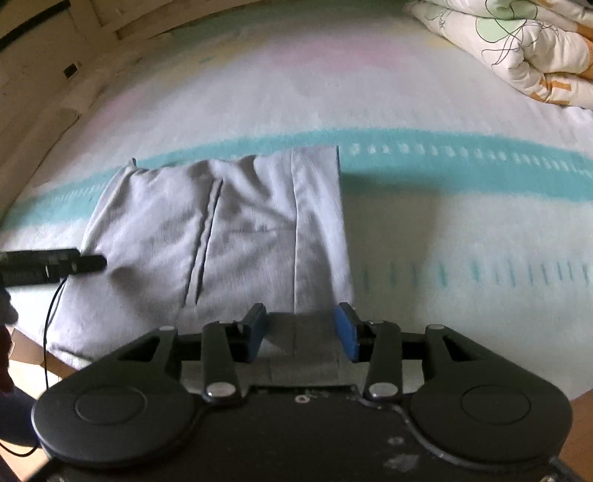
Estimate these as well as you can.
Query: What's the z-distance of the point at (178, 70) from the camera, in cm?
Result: 71.2 centimeters
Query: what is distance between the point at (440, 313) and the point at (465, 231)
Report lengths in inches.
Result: 4.1 inches
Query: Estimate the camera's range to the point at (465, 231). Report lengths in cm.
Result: 27.5 centimeters
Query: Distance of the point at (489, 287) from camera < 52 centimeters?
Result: yes
